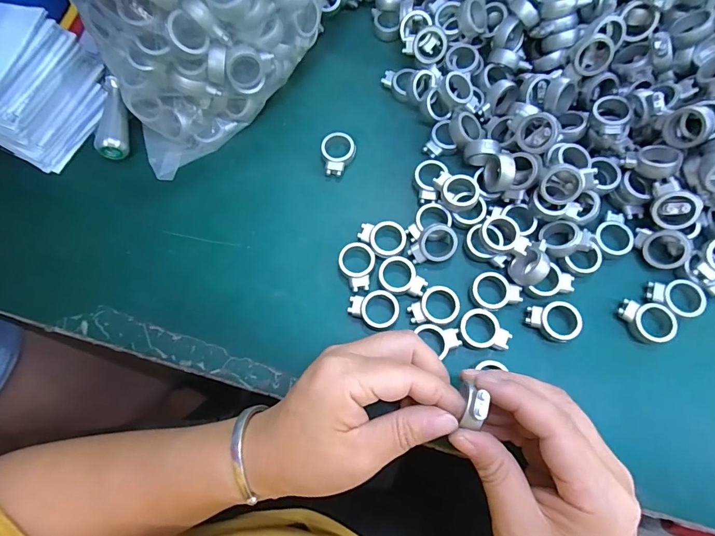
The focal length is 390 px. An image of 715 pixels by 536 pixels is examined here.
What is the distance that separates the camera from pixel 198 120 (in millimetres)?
293

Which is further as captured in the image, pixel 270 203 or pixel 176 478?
pixel 270 203

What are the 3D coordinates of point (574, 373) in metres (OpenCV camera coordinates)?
(0.143, 0.070, 0.257)

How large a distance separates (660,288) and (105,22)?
398mm

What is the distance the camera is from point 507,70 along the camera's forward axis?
0.31 meters

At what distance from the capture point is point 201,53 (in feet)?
0.80

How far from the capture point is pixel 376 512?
1.139 feet

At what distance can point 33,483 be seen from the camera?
22.0 centimetres

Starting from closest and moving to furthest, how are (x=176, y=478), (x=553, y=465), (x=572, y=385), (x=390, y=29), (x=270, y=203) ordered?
(x=553, y=465)
(x=176, y=478)
(x=572, y=385)
(x=270, y=203)
(x=390, y=29)

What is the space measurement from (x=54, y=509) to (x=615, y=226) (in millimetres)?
390

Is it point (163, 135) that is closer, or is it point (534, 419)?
point (534, 419)

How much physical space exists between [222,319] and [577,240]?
24.9cm

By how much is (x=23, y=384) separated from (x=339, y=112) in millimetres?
378

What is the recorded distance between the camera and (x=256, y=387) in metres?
0.26

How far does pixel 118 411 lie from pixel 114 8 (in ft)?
1.44

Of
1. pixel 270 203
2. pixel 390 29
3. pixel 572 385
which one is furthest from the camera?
pixel 390 29

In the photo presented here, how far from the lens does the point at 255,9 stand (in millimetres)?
237

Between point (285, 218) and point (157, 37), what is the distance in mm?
136

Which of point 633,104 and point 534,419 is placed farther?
point 633,104

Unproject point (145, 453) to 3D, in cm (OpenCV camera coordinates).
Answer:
(-12.2, 10.7, 22.4)

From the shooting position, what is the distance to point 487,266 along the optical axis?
276 mm

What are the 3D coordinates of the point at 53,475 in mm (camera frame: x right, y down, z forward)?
(-173, 118, 222)

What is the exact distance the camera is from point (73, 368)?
0.41 meters
